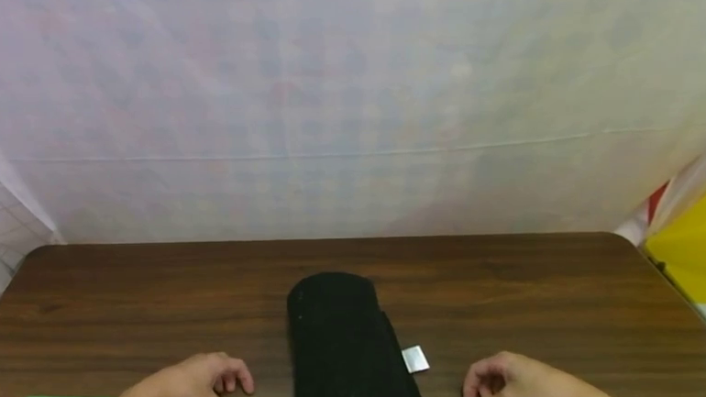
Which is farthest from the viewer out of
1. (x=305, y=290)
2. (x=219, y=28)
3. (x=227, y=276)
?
(x=227, y=276)

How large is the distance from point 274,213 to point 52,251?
409mm

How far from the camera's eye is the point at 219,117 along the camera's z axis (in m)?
0.52

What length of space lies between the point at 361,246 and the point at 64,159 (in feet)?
1.60

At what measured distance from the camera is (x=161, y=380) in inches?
17.18

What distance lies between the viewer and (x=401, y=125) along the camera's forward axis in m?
0.57

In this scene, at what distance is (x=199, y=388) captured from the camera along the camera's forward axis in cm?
45.8

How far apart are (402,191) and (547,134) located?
0.20m

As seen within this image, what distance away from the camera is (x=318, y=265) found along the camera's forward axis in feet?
2.40

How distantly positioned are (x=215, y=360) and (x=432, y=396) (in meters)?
0.26

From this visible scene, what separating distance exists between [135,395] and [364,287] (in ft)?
0.95

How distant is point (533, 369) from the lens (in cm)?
51.5

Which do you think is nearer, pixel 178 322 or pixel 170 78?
pixel 170 78

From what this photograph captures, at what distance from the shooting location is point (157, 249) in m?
0.73

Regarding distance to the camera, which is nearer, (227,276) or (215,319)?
(215,319)

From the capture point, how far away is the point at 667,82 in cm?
61.2

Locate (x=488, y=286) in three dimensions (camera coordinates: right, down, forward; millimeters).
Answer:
(192, 142, 719)

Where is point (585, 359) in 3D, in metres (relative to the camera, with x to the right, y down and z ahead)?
(0.275, 0.218, 0.627)

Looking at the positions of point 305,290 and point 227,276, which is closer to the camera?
point 305,290

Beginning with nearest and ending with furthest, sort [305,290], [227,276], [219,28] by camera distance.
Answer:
[219,28] < [305,290] < [227,276]

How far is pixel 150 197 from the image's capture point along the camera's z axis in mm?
632

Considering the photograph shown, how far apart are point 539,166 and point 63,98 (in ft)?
2.07

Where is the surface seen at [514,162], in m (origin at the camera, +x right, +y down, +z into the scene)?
(0.212, -0.055, 0.668)
